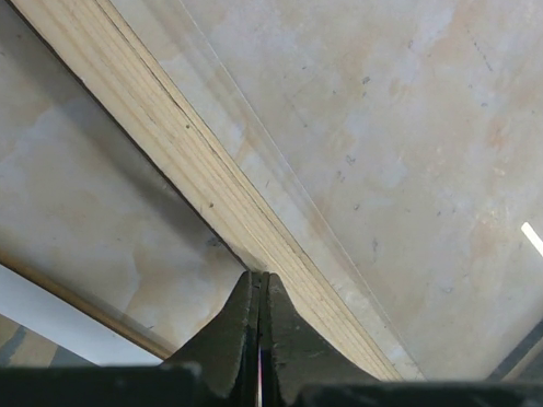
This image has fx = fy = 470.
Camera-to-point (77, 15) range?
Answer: 4.8in
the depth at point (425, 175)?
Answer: 7.6in
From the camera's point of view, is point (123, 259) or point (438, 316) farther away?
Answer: Point (438, 316)
